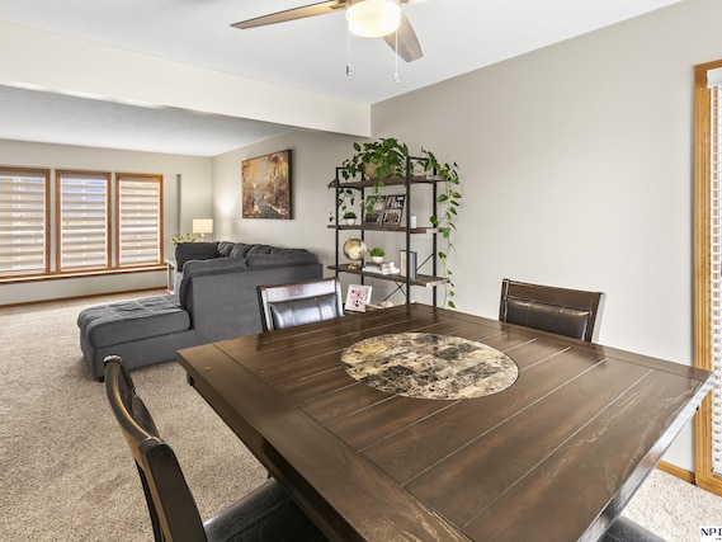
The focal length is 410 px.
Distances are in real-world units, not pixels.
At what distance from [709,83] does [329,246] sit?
3.45 metres

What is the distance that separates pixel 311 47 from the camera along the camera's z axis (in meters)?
2.72

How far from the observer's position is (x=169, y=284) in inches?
279

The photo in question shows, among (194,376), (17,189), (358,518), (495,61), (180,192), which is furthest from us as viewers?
(180,192)

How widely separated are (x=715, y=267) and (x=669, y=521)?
1224mm

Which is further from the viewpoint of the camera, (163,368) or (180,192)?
(180,192)

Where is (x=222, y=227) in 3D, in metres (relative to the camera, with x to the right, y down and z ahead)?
(-2.54, -0.79, 7.44)

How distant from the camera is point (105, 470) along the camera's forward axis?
2.12 meters

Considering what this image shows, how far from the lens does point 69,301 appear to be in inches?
250

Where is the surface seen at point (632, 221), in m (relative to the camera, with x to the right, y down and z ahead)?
(1.54, -0.28, 2.34)

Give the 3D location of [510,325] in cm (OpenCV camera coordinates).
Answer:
(68, 25, 188)

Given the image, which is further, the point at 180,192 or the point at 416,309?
the point at 180,192

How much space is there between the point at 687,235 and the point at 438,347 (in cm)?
157

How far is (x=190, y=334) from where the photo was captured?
3.70m

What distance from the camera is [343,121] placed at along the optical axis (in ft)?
12.8

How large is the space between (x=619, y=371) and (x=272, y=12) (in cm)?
240

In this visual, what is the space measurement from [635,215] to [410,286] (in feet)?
5.53

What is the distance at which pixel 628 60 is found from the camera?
2315 mm

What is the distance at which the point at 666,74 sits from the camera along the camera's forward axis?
2176mm

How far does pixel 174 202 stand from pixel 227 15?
587 cm

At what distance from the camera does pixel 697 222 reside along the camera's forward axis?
2080 millimetres

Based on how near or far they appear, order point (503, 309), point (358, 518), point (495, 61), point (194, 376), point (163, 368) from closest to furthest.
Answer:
point (358, 518) < point (194, 376) < point (503, 309) < point (495, 61) < point (163, 368)

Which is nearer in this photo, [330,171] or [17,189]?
[330,171]
